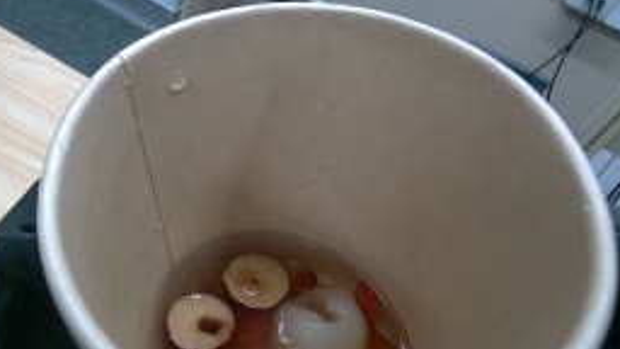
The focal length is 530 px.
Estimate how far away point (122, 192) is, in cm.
9.1
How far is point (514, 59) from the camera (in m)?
1.30
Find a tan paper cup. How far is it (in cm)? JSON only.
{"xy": [316, 122], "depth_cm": 11.4}
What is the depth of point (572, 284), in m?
0.07
